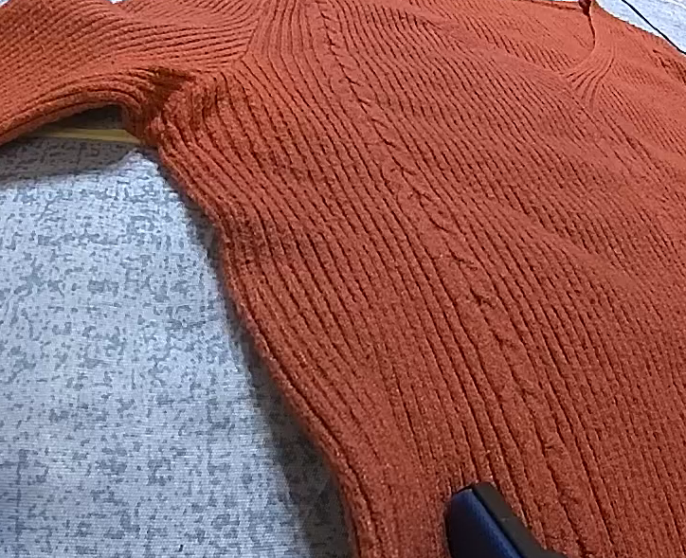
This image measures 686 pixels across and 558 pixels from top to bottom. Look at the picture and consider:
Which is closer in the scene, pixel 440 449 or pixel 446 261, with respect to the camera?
pixel 440 449

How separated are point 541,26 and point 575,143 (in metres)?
0.132

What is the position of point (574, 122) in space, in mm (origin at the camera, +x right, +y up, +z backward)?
(102, 66, -232)

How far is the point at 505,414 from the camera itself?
4.99 inches

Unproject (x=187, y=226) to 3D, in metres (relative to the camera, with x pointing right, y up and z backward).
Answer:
(-0.041, 0.014, -0.150)

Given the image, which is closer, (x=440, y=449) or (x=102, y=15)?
(x=440, y=449)

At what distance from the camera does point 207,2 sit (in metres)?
0.236

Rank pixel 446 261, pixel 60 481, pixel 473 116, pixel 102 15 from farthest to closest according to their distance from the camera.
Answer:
pixel 473 116 > pixel 102 15 > pixel 446 261 > pixel 60 481

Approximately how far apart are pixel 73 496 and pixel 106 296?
51mm

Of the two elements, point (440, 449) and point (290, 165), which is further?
point (290, 165)

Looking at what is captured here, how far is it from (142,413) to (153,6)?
192mm

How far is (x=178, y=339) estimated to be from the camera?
0.127m

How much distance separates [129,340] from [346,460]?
5.5 centimetres

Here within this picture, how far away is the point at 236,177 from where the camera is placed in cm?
15.9

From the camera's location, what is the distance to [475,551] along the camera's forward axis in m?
0.098

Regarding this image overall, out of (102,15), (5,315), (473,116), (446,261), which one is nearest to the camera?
(5,315)

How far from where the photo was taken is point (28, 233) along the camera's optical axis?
0.452ft

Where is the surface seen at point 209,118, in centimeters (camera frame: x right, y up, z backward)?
(-3.9, 5.0, -17.2)

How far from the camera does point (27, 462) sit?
0.100 metres

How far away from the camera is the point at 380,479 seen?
0.359 feet

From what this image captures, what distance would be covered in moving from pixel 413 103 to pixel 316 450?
13.7 cm

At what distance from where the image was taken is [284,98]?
7.37 inches

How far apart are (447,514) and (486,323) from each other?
0.051m
